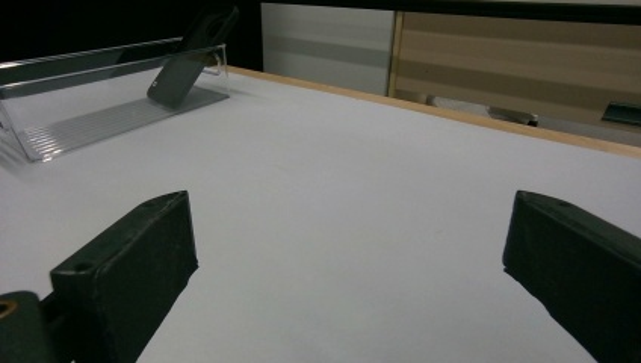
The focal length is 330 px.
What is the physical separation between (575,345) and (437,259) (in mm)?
79

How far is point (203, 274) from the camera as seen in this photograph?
204 mm

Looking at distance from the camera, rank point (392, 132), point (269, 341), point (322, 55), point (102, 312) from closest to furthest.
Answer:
point (102, 312), point (269, 341), point (392, 132), point (322, 55)

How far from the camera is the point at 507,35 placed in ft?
4.006

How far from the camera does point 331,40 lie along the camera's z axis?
5.217 feet

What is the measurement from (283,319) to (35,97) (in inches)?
12.56

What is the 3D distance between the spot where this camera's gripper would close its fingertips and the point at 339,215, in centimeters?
14.3

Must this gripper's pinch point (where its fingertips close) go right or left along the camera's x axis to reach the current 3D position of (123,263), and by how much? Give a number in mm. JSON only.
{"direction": "left", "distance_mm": 46}

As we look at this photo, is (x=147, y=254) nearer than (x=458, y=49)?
Yes

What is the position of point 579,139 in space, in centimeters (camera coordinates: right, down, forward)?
(33.7, -5.5, 42.0)

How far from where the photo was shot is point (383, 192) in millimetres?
281

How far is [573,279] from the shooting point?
73mm

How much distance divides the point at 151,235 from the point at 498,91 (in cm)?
152.0

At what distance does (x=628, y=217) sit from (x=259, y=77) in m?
0.523

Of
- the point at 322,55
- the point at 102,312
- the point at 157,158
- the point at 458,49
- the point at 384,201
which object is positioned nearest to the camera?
the point at 102,312

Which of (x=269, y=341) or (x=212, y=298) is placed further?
(x=212, y=298)

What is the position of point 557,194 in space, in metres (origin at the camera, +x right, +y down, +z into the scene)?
(0.203, 0.010, 0.278)

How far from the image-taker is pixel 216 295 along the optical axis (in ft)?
0.626

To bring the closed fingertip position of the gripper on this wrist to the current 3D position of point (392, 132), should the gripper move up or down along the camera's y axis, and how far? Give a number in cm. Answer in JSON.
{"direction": "up", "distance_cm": 6.7}

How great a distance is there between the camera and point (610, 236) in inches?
2.63

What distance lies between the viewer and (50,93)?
314 millimetres

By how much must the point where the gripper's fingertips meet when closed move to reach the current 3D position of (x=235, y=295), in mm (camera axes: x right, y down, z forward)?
(-58, 58, 78)

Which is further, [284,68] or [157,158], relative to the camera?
[284,68]

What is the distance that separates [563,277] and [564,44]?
1426 millimetres

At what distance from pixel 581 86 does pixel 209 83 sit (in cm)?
132.4

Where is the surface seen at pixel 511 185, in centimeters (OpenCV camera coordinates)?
(17.1, 0.2, 29.0)

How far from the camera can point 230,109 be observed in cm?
44.7
